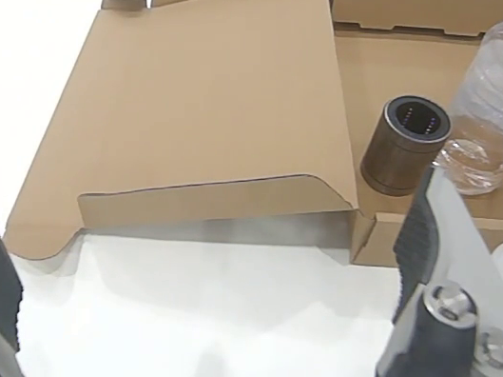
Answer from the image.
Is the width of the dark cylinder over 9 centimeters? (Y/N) N.
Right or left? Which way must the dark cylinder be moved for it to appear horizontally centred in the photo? Left.
